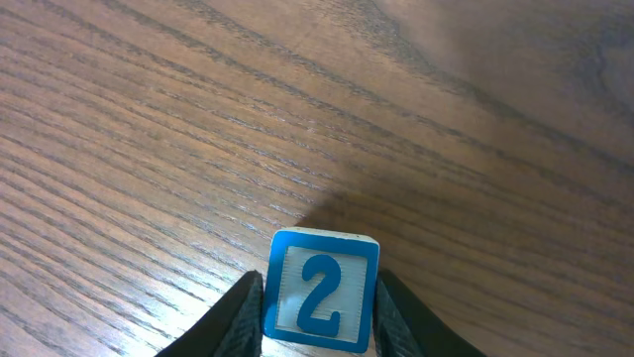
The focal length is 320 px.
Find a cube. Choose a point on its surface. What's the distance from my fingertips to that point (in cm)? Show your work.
Where the fingertips would meet: pixel (313, 295), depth: about 9.5 cm
Cube: pixel (322, 261), depth: about 8.4 cm
Ahead = object depth - fingertip depth = 8.4 - 9.5 = -1.1 cm
Right of the fingertips: about 0.2 cm
Down from the fingertips: about -1.3 cm
Straight-line distance = sqrt(ahead^2 + right^2 + down^2) = sqrt((-1.1)^2 + 0.2^2 + (-1.3)^2) = 1.7 cm
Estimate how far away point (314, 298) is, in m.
0.084
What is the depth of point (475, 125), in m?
0.118
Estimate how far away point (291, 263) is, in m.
0.085
